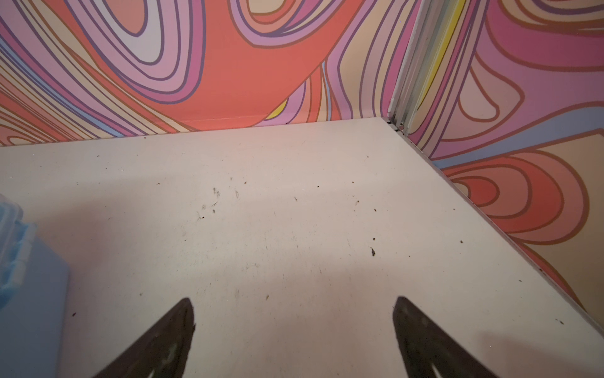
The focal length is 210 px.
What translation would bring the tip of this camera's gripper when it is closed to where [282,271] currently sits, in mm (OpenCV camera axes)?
(-6, 21, 99)

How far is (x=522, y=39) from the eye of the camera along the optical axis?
0.241 metres

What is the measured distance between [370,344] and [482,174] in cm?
29.2

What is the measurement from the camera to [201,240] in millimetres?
218

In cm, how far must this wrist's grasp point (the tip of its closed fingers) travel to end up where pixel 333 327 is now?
9.1

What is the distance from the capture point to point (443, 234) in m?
0.222

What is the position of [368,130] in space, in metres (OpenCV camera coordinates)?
(0.140, -0.096, 0.376)

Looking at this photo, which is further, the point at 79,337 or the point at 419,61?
the point at 419,61

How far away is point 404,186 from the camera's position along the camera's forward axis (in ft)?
0.898

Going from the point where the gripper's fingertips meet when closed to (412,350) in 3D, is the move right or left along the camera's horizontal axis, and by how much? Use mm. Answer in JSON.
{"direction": "right", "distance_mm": 48}

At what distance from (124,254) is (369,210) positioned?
0.260m

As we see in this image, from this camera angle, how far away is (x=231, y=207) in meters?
0.249

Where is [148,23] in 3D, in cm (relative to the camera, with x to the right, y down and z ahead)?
(-20.7, -22.8, 31.2)

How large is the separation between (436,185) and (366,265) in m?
0.158

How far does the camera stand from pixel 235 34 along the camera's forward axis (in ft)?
1.098

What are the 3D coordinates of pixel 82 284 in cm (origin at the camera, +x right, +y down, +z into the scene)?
(-18.1, 7.9, 18.5)

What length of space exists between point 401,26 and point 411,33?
0.023 meters

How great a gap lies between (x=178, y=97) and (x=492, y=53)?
1.545 feet

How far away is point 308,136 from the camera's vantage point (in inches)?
14.37

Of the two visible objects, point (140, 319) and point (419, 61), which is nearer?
point (140, 319)

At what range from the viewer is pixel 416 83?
39.1 cm

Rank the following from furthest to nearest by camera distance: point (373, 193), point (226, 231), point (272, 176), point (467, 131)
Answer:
point (467, 131)
point (272, 176)
point (373, 193)
point (226, 231)

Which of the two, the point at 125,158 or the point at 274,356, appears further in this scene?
the point at 125,158

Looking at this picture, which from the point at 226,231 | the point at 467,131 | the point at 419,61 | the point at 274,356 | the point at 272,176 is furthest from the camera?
the point at 419,61

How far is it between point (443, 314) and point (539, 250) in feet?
0.618

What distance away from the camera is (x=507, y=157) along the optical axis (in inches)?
10.57

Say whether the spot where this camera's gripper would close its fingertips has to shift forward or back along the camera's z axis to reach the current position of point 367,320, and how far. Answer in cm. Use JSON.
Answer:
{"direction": "forward", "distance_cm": 7.1}
